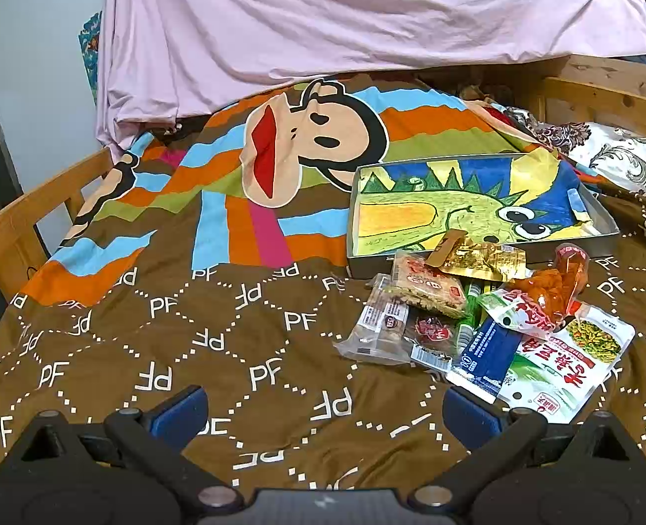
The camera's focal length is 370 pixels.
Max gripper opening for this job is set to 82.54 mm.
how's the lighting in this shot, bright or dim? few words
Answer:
Bright and fairly even
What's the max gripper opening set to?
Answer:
The max gripper opening is set to 82.54 mm.
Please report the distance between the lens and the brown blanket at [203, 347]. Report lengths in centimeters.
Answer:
Around 32.5 cm.
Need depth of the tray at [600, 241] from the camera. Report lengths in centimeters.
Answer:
That's 35.8 cm.
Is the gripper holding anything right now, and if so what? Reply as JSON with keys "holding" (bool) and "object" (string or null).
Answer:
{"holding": false, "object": null}
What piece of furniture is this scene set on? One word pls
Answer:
Bed
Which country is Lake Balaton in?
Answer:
It's in Hungary
